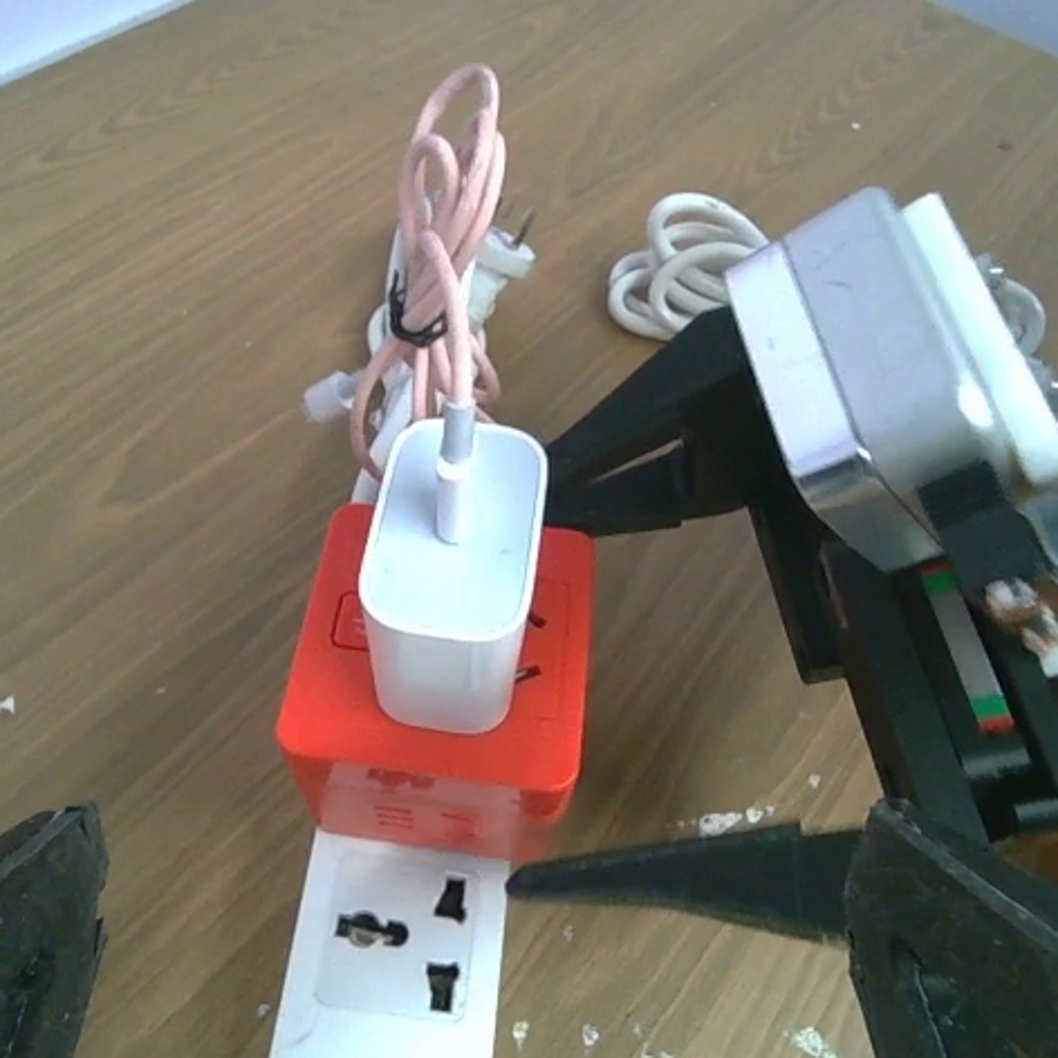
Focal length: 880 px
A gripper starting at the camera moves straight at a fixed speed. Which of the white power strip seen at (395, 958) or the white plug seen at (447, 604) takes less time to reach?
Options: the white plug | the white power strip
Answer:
the white plug
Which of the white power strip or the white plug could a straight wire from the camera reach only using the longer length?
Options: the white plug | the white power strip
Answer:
the white power strip
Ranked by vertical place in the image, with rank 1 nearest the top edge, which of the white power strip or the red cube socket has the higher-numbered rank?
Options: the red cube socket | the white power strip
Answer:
the white power strip
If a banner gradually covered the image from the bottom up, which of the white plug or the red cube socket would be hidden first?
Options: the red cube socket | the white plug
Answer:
the red cube socket
